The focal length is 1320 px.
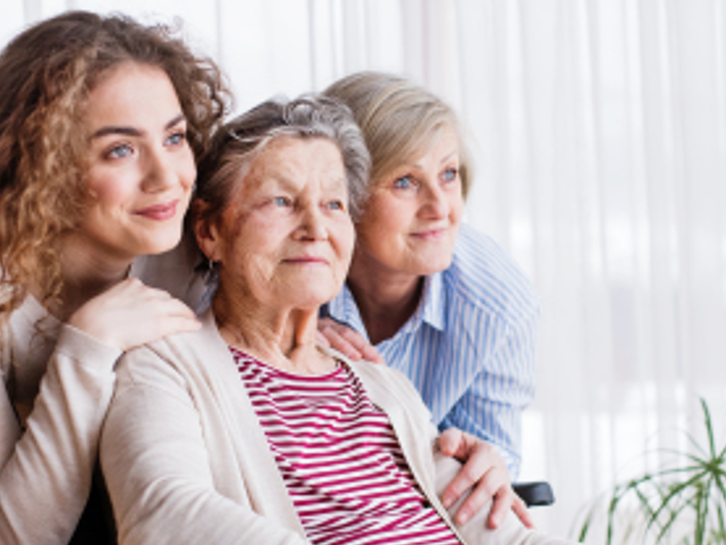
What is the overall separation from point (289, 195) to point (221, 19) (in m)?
1.47

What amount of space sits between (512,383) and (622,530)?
90cm

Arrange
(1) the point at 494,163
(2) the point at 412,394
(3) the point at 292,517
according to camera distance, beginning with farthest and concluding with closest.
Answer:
(1) the point at 494,163, (2) the point at 412,394, (3) the point at 292,517

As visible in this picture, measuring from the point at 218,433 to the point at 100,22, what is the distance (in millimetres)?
541

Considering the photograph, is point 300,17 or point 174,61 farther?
point 300,17

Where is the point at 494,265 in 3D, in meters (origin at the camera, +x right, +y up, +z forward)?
(0.21, 0.01, 2.10)

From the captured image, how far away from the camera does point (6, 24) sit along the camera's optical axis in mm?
3274

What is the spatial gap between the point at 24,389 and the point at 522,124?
4.85ft

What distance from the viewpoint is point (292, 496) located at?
1600 mm

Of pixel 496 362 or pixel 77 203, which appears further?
pixel 496 362

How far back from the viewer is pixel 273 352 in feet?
5.66

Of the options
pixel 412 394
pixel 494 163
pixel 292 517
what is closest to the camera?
pixel 292 517

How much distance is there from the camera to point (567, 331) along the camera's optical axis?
9.17ft

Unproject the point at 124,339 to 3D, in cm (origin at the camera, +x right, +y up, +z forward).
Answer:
(-28, -8, 158)

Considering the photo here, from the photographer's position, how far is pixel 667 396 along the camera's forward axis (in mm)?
2747

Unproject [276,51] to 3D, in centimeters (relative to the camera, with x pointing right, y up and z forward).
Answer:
(-19, 50, 302)

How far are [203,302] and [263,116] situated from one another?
0.28m

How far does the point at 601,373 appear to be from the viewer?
278 cm

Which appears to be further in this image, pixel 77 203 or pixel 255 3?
pixel 255 3

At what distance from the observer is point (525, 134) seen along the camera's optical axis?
281cm

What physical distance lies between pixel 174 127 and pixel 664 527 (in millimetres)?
1342

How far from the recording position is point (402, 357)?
2035mm

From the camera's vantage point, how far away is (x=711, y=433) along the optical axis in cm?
252
